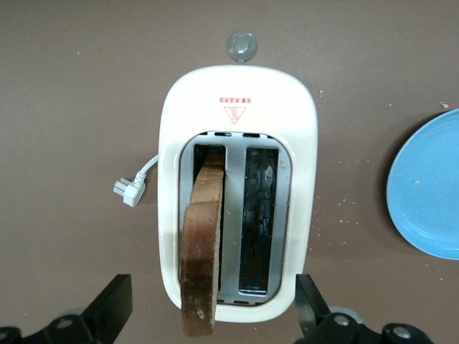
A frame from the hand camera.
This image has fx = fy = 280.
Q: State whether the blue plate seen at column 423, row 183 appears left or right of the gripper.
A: right
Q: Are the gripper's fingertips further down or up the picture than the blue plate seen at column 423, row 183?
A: down
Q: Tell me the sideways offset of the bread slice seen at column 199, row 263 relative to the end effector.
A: left by 0.3in
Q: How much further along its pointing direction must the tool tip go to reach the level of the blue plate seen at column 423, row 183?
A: 7.9in
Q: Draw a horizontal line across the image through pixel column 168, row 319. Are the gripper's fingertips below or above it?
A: above
